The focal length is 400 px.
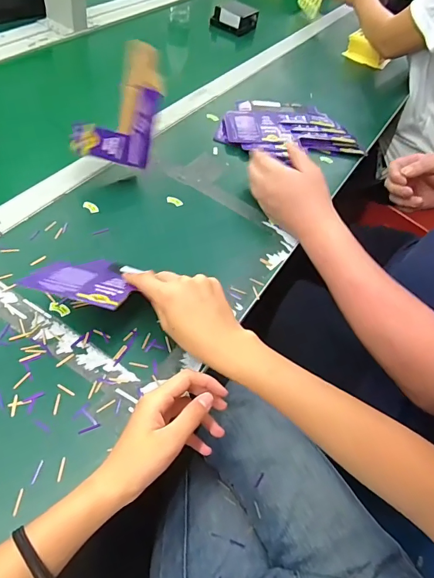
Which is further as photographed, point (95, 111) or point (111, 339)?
point (95, 111)

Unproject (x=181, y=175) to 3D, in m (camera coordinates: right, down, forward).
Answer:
(-0.054, -0.173, 0.610)

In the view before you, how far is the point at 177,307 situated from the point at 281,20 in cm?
147.3

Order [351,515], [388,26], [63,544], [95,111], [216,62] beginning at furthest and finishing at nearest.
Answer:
1. [216,62]
2. [95,111]
3. [388,26]
4. [351,515]
5. [63,544]

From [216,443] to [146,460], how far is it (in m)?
0.222

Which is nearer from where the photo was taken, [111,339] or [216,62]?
[111,339]

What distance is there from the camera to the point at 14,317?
1.401 feet

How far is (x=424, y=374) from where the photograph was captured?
42.0 cm

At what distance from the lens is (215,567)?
0.452m

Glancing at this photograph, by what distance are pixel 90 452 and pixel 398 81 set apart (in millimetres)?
1011

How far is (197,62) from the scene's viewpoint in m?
1.172

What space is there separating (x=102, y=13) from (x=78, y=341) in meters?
0.844

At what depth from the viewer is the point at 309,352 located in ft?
2.055

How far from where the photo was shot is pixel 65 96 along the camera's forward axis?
0.984 m

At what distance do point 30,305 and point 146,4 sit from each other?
94.1cm

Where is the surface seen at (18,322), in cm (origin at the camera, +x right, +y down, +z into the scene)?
(-21.0, 3.5, 42.5)

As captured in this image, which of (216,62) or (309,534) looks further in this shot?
(216,62)

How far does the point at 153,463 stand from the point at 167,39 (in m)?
1.151

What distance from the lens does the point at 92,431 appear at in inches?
14.73

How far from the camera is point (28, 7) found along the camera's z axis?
2.697ft

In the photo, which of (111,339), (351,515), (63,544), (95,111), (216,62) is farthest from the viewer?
(216,62)

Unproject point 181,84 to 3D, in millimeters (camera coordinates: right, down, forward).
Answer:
(-107, -618, 1209)

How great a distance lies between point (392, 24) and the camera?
86.0 cm
